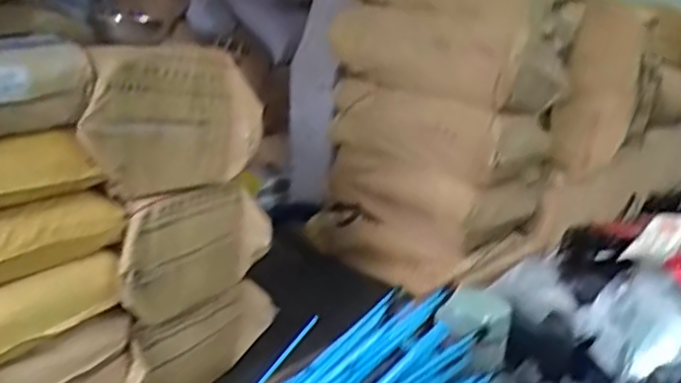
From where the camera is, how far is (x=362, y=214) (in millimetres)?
2275

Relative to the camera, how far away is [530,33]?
1.869 m

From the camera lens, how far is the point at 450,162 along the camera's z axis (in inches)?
81.11

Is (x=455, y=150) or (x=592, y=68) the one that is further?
(x=592, y=68)

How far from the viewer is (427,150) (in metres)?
2.106

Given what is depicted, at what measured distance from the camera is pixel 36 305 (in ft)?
4.198

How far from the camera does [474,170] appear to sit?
200.9 centimetres

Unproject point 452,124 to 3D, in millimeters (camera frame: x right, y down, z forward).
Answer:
(367, -218, 2031)

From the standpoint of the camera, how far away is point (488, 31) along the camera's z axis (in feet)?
7.006

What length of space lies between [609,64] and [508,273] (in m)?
1.904

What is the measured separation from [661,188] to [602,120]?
1.369 meters

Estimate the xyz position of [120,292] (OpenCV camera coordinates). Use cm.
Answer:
(-50.0, 23.0, 141.0)

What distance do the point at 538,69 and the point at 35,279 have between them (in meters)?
1.532

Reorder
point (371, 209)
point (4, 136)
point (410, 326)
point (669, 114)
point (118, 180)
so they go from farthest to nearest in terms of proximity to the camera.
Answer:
point (669, 114), point (371, 209), point (118, 180), point (4, 136), point (410, 326)

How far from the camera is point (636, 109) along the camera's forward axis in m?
2.322

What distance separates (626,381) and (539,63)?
155.3cm

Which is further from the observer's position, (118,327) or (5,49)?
(118,327)

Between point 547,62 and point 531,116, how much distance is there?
0.179 metres

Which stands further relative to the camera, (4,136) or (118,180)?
(118,180)

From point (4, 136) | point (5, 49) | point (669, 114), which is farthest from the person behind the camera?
point (669, 114)

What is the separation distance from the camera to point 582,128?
231.4 centimetres

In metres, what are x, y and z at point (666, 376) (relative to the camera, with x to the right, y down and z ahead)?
(0.284, 0.161, 0.539)

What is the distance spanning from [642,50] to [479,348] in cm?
208.5
